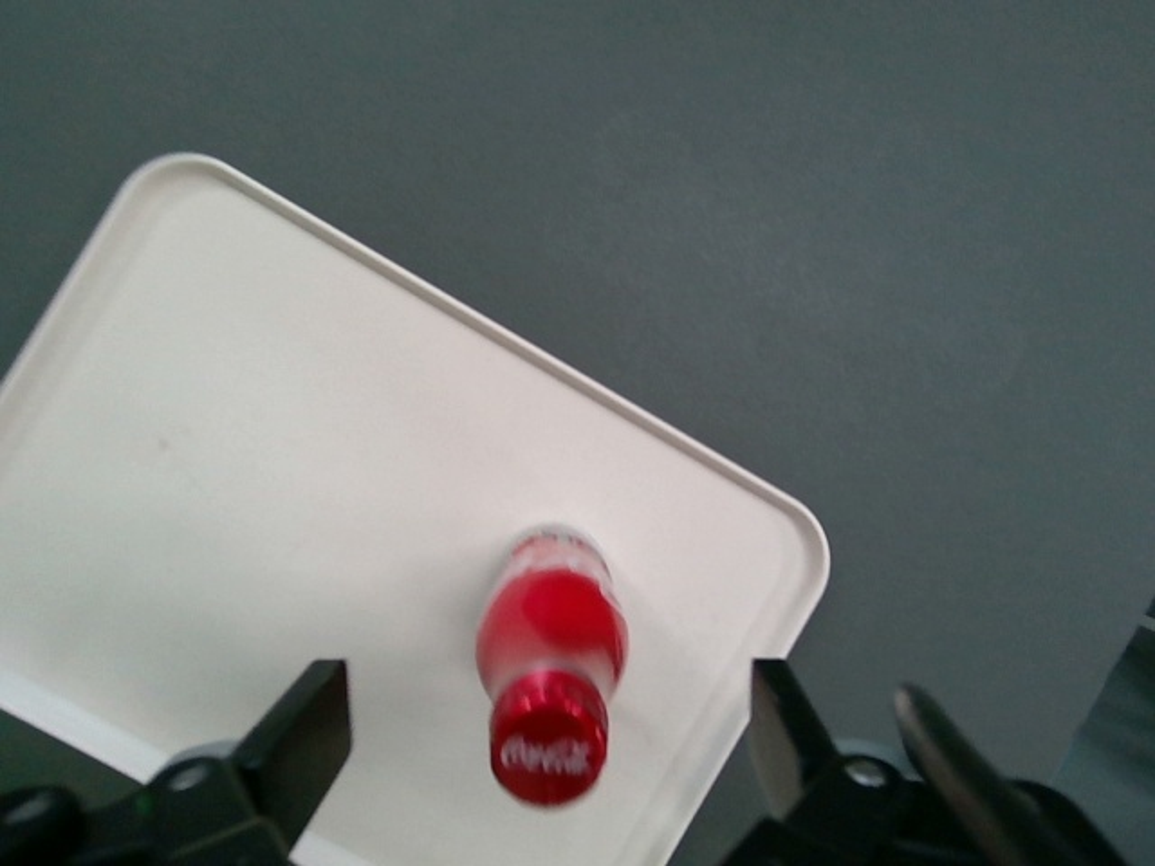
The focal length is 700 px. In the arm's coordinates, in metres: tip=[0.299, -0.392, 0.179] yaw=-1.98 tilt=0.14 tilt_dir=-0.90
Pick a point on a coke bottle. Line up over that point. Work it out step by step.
Coke bottle: at (549, 690)
Going straight down, the gripper lands at: (542, 579)
Gap right in the image ≈ 0.002 m
Gap up in the image ≈ -0.019 m
Image right, in the arm's axes = (cos(yaw), sin(yaw)) = (cos(-1.98), sin(-1.98)) = (-0.398, -0.917)
Image up, in the arm's axes = (-sin(yaw), cos(yaw)) = (0.917, -0.398)
Move = gap right × image right + gap up × image up = 0.002 × (-0.398, -0.917) + (-0.019) × (0.917, -0.398) = (-0.018, 0.006) m
Target = tip + move = (0.299, -0.392) + (-0.018, 0.006) = (0.281, -0.386) m
Length of the move = √((-0.018)² + 0.006²) = 0.019 m
Lined up before the move (within 0.02 m)? 0.019 < 0.02, so yes
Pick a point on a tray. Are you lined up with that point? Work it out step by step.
Tray: at (271, 522)
Going straight down, the gripper lands at: (542, 579)
Gap right in the image ≈ -0.127 m
Gap up in the image ≈ 0.015 m
Image right, in the arm's axes = (cos(yaw), sin(yaw)) = (cos(-1.98), sin(-1.98)) = (-0.398, -0.917)
Image up, in the arm's axes = (-sin(yaw), cos(yaw)) = (0.917, -0.398)
Move = gap right × image right + gap up × image up = -0.127 × (-0.398, -0.917) + 0.015 × (0.917, -0.398) = (0.064, 0.110) m
Target = tip + move = (0.299, -0.392) + (0.064, 0.110) = (0.363, -0.282) m
Length of the move = √(0.064² + 0.110²) = 0.127 m
Lined up (within 0.02 m)? 0.127 ≥ 0.02, so no
